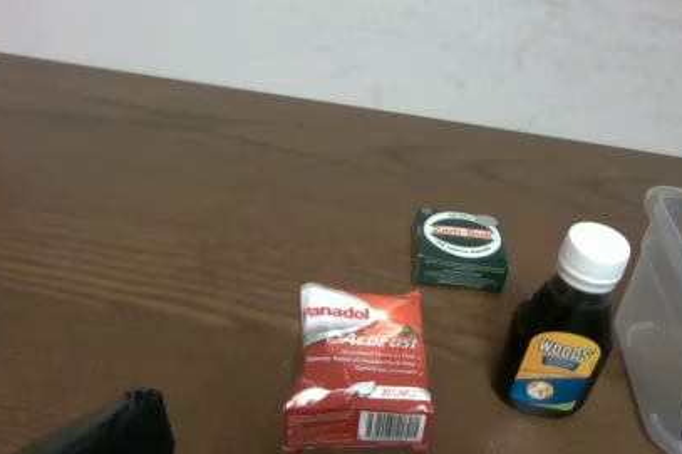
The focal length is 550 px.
Before I do anything, I need to know how wide the bottle at (557, 347) is. Use cm. A rough figure will do.
About 5 cm.
Could you tell me whether the white cap at (595, 252) would fit into a gap 4 cm wide? Write 1 for yes and 0 for no.
1
What's the actual width across the small green box at (461, 252)? Use cm. A rough figure will do.
About 6 cm.
